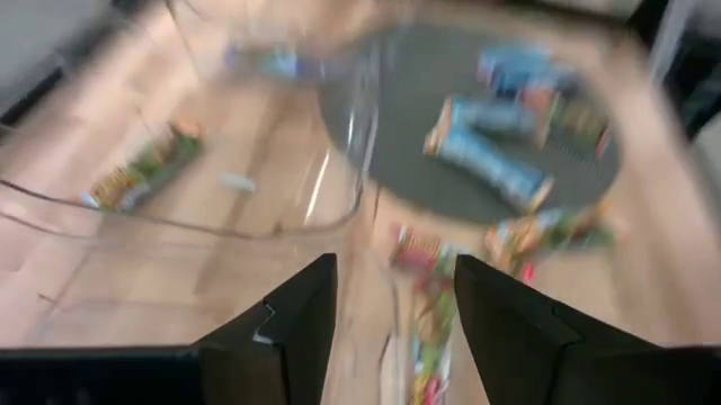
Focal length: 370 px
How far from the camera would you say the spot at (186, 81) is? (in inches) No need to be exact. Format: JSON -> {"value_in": 16}
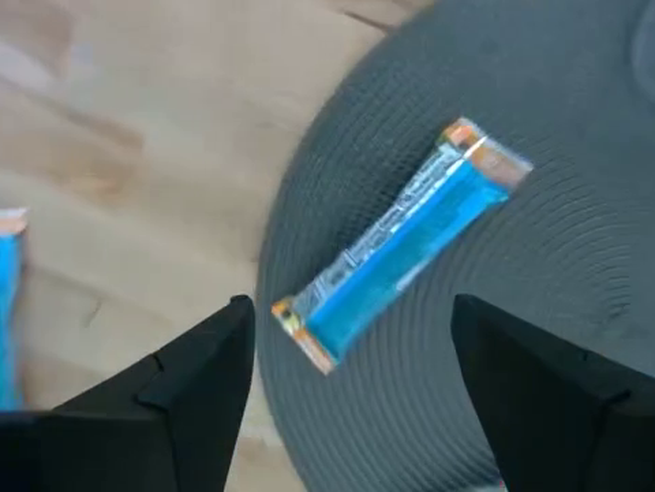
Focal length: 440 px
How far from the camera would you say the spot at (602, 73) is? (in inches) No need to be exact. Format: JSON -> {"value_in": 8}
